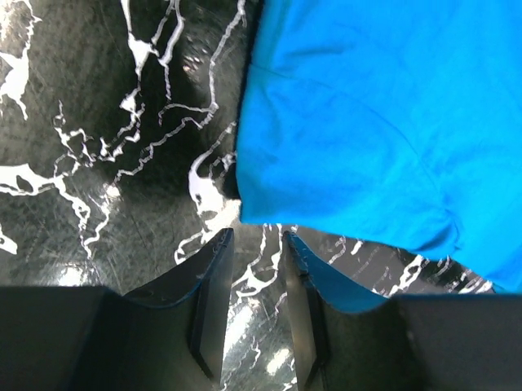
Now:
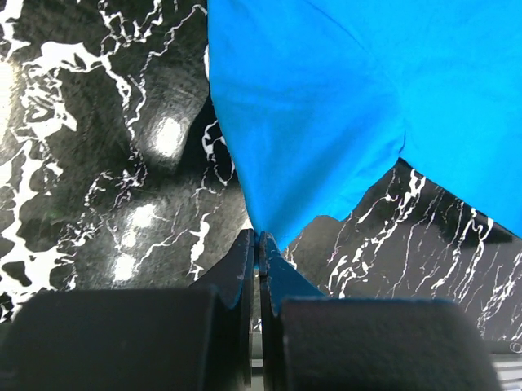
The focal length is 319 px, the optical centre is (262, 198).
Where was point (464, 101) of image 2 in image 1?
[484, 206]
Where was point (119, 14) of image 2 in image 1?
[82, 131]
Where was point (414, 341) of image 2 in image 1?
on the gripper
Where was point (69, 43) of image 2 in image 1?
[11, 165]
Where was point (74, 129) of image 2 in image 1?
[14, 252]
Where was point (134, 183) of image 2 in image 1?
hidden
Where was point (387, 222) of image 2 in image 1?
hidden
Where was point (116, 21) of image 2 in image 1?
[76, 139]
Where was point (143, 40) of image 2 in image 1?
[112, 158]
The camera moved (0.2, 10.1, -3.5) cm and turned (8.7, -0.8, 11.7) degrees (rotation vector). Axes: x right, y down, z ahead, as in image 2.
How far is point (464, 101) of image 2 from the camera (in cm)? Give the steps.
Same point in image 1: (484, 206)
Lens distortion: small
Without the rotation = (484, 206) rotated by (-8.7, 0.8, -11.7) degrees = (494, 208)
Disparity in y = 208 - 101 = 107 px
Pixels from centre = 208 - 198 = 10 px
Depth = (focal length × move down - pixels from centre × move ahead) / disparity = (319 × 10.1 - 10 × (-3.5)) / 107 = (3221.9 - (-35)) / 107 = 3256.9 / 107 = 30.4 cm
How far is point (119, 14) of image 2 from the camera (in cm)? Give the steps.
Same point in image 1: (82, 131)
Lens distortion: small
Without the rotation = (82, 131) rotated by (-8.7, 0.8, -11.7) degrees = (85, 217)
Disparity in y = 217 - 14 = 203 px
Pixels from centre = 217 - 198 = 19 px
Depth = (focal length × move down - pixels from centre × move ahead) / disparity = (319 × 10.1 - 19 × (-3.5)) / 203 = (3221.9 - (-66.5)) / 203 = 3288.4 / 203 = 16.2 cm
